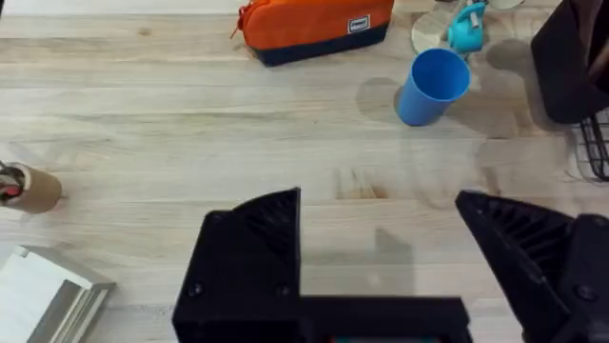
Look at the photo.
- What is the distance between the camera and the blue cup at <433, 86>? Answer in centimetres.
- Roughly 50.3 centimetres.
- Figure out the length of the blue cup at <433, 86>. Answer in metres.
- I make the blue cup at <433, 86> about 0.116 metres.
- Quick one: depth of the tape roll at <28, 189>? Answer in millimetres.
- Looks like 456 millimetres.
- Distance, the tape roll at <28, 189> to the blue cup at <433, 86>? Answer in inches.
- Around 22.5 inches.
